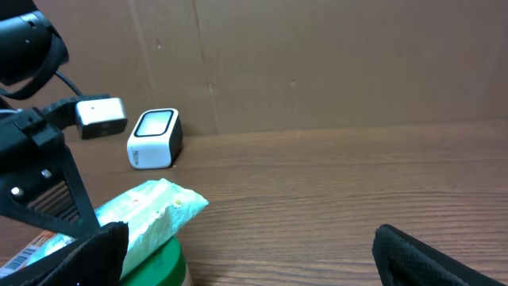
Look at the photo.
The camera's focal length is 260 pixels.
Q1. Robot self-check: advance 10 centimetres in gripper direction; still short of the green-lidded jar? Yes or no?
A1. no

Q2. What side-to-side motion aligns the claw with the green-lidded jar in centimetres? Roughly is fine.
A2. left 7

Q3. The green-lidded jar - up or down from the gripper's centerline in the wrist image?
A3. down

